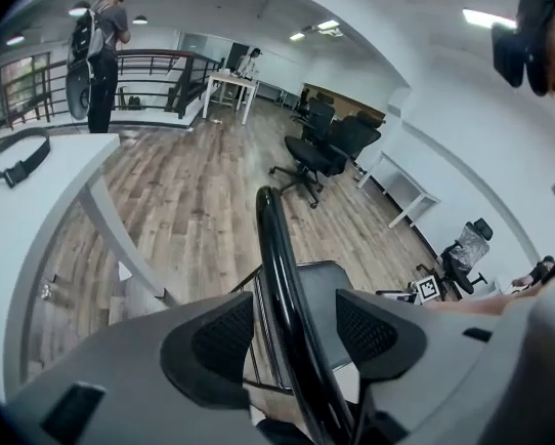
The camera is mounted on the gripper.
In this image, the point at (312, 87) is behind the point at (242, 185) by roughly 3.15 m.
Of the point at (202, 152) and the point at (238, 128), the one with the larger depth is the point at (238, 128).
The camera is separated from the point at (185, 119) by 1.85 m.
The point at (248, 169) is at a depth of 1.64 m.
